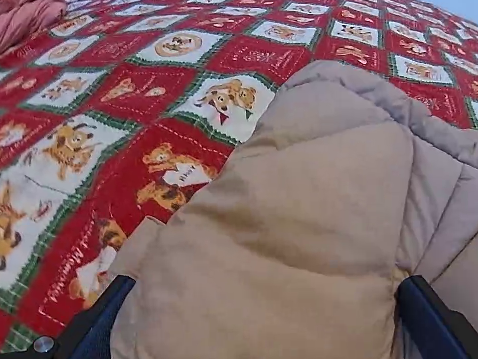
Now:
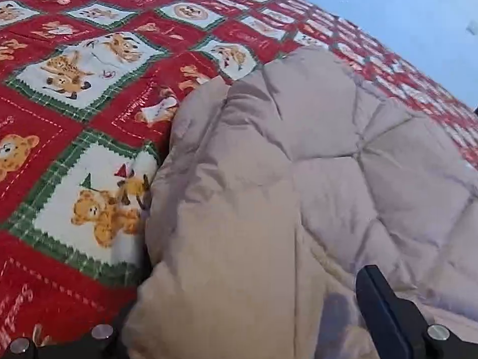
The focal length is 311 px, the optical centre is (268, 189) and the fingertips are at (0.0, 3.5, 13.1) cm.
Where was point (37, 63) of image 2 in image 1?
out of view
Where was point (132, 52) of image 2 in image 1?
[83, 149]
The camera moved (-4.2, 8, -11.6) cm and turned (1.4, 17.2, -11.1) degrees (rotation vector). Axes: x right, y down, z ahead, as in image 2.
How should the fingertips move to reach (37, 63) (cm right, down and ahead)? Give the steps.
Match in image 1: out of view, so can't triangulate
Depth by eye ~ 19.1 cm
Right of the camera ~ -19.4 cm
Down from the camera ~ -10.6 cm
Offset = (right, down, depth) - fingertips = (-19.4, -10.6, 19.1) - (0.0, 3.5, 13.1) = (-19.4, -14.1, 6.0) cm
Would closing now pinch that exact spot? no
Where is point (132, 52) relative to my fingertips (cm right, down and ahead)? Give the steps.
Match in image 1: (83, 149)
Lens distortion: large, but it mostly cancels out here
Without the rotation = (83, 149) rotated by (-1.4, -17.2, 11.1) degrees = (-59, 92)
Parallax in x = -59 - 132 = -191 px
Pixels from centre = -59 - 268 = -327 px
Depth = (focal length * move right - pixels from centre * move ahead) / parallax = (311 * (-4.2) - (-327) * (-11.6)) / (-191) = (-1306.2 - 3793.2) / (-191) = -5099.4 / (-191) = 26.7 cm
Right of the camera ~ -13.6 cm
Down from the camera ~ -13.6 cm
Offset = (right, down, depth) - fingertips = (-13.6, -13.6, 26.7) - (0.0, 3.5, 13.1) = (-13.6, -17.1, 13.6) cm
Would closing now pinch that exact spot? no
